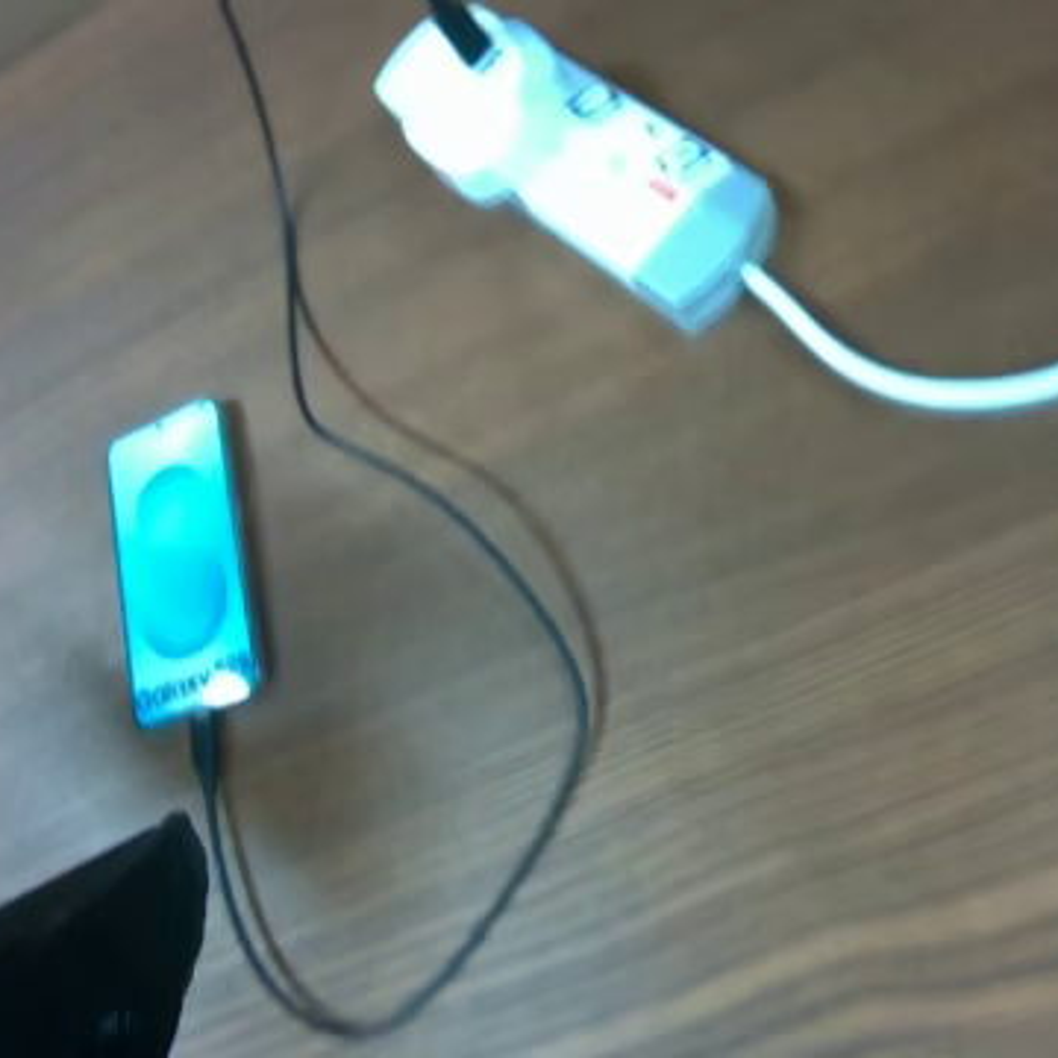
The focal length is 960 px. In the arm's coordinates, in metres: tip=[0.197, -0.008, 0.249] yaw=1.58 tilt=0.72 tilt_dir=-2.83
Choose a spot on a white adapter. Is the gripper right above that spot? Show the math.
White adapter: pixel (527, 130)
Going straight down, the gripper lands at: (850, 799)
Gap right in the picture ≈ -0.121 m
Gap up in the picture ≈ 0.270 m
Picture right, in the arm's axes = (cos(yaw), sin(yaw)) = (cos(1.58), sin(1.58)) = (-0.009, 1.000)
Picture up, in the arm's axes = (-sin(yaw), cos(yaw)) = (-1.000, -0.009)
Move = gap right × picture right + gap up × picture up = -0.121 × (-0.009, 1.000) + 0.270 × (-1.000, -0.009) = (-0.269, -0.123) m
Goal = tip + move = (0.197, -0.008) + (-0.269, -0.123) = (-0.072, -0.131) m
Distance to move = √((-0.269)² + (-0.123)²) = 0.296 m
Lined up (within 0.02 m)? 0.296 ≥ 0.02, so no
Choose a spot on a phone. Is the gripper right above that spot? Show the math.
Phone: pixel (192, 656)
Going straight down, the gripper lands at: (850, 799)
Gap right in the picture ≈ -0.286 m
Gap up in the picture ≈ 0.058 m
Picture right, in the arm's axes = (cos(yaw), sin(yaw)) = (cos(1.58), sin(1.58)) = (-0.009, 1.000)
Picture up, in the arm's axes = (-sin(yaw), cos(yaw)) = (-1.000, -0.009)
Move = gap right × picture right + gap up × picture up = -0.286 × (-0.009, 1.000) + 0.058 × (-1.000, -0.009) = (-0.055, -0.287) m
Goal = tip + move = (0.197, -0.008) + (-0.055, -0.287) = (0.142, -0.295) m
Distance to move = √((-0.055)² + (-0.287)²) = 0.292 m
Lined up (within 0.02 m)? 0.292 ≥ 0.02, so no
